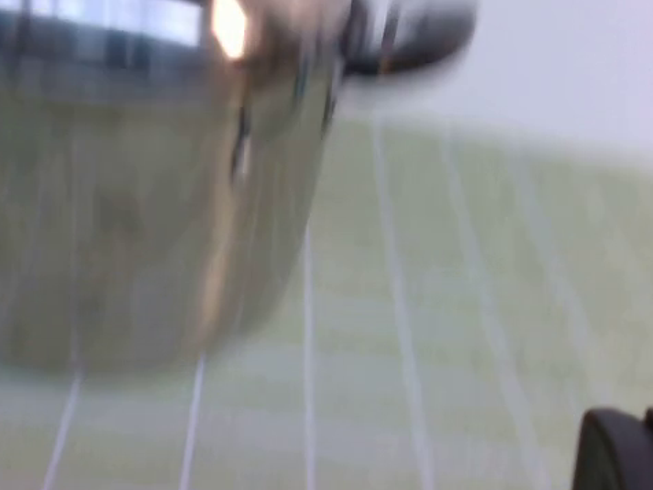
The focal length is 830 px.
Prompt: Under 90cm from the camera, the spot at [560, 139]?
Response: Yes

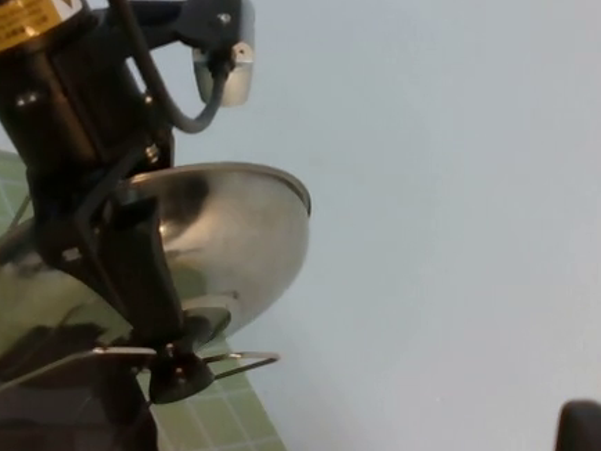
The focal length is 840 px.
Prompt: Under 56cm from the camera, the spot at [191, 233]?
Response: Yes

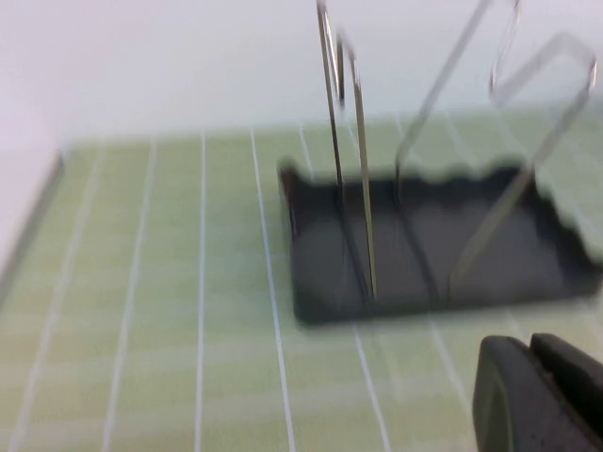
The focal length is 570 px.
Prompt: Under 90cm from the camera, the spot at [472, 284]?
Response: Yes

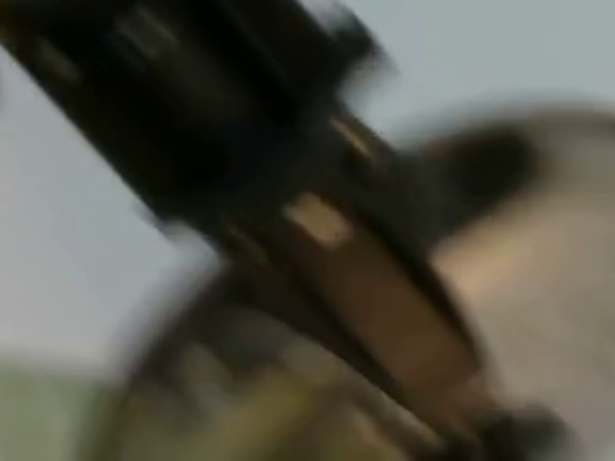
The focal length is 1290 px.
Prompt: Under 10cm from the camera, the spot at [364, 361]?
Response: No

